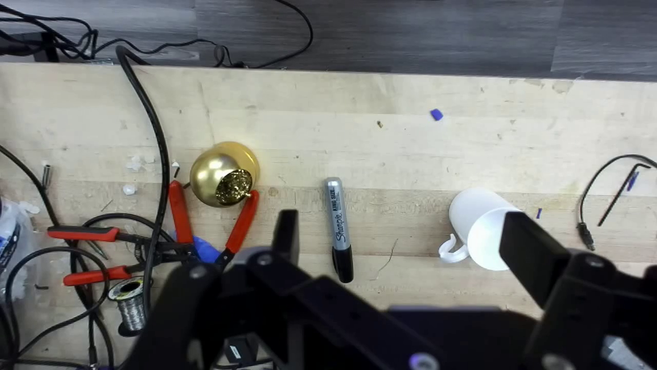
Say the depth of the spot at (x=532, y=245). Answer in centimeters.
13.6 centimeters or so.
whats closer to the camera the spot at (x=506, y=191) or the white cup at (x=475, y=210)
That would be the white cup at (x=475, y=210).
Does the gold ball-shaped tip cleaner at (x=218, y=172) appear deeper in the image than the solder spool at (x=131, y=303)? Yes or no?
no
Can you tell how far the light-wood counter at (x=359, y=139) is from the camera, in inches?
Roughly 17.5 inches from the viewpoint.
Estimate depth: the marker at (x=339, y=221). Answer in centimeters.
I'd estimate 45.6 centimeters.
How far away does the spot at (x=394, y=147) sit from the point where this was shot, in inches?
It's roughly 17.6 inches from the lens.
